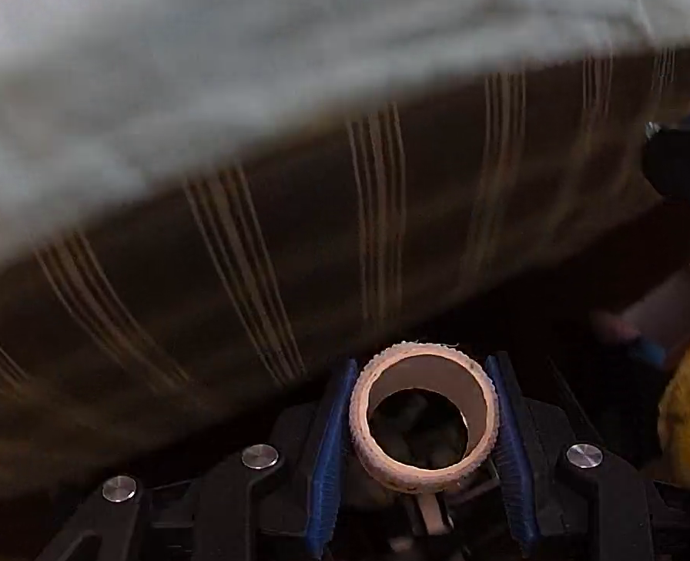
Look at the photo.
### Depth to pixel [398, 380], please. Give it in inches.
approx. 4.4 inches

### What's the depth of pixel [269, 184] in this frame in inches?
approx. 4.1 inches

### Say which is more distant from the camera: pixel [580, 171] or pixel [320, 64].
pixel [580, 171]

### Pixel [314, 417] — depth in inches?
approx. 3.7 inches

